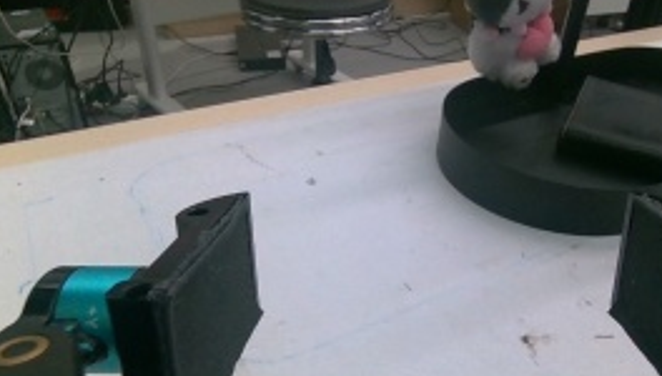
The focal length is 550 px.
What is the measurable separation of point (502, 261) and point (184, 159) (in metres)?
0.20

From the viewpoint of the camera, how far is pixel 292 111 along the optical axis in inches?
15.98

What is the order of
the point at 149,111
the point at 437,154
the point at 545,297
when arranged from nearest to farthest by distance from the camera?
the point at 545,297 → the point at 437,154 → the point at 149,111

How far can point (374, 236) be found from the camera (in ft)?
0.92

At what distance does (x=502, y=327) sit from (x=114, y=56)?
218.5cm

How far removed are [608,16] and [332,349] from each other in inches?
91.70

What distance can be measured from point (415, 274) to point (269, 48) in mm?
2096

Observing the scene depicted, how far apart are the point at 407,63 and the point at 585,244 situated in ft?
6.77

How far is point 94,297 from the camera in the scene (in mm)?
82

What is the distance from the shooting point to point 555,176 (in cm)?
32.8

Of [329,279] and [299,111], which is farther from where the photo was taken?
[299,111]

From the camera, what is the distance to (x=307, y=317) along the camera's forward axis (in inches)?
9.17

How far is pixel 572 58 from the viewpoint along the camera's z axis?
0.41 m

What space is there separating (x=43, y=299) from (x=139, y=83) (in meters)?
1.93

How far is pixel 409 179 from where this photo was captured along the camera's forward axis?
32.7 centimetres

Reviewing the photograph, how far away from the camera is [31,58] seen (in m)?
1.45

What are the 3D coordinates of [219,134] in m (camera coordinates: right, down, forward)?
(-0.073, -0.035, 0.376)

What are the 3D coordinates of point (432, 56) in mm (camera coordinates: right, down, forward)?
(441, -562, 2340)

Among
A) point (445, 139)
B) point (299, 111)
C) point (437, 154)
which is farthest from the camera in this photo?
point (299, 111)

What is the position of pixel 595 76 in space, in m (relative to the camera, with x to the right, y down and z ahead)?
(0.221, -0.093, 0.439)

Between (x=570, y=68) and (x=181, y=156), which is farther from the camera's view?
(x=570, y=68)

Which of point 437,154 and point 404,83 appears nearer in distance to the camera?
point 437,154

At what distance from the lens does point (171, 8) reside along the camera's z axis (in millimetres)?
1784
